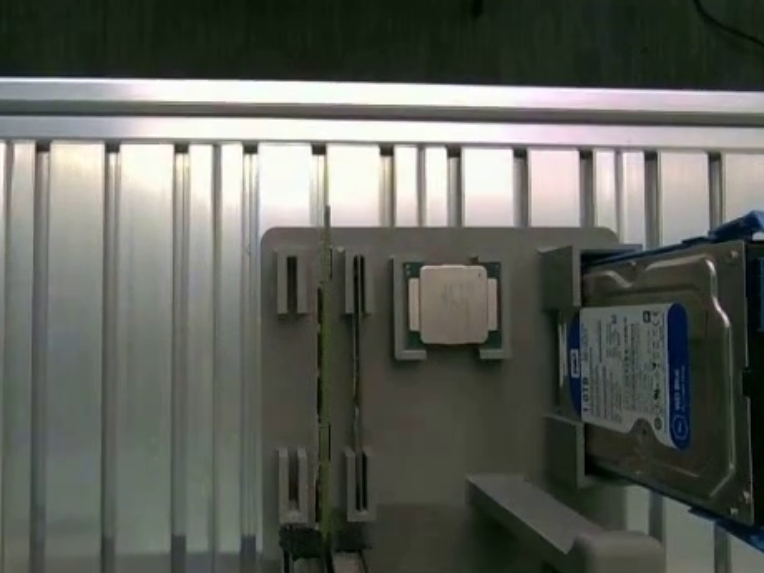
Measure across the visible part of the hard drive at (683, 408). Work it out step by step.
Real size ≈ 10.3 cm
Edges: (678, 247), (686, 503)
Size in the image = √((686 − 678)² + (503 − 247)²) = 256 px
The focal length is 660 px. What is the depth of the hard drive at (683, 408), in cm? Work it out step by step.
Distance = focal length × real size ÷ size in the image = 660 × 10.3 ÷ 256 = 26.6 cm
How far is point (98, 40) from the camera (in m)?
1.222
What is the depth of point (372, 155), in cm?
38.3
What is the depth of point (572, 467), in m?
0.342
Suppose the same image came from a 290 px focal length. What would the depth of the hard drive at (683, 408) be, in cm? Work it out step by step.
Distance = focal length × real size ÷ size in the image = 290 × 10.3 ÷ 256 = 11.7 cm
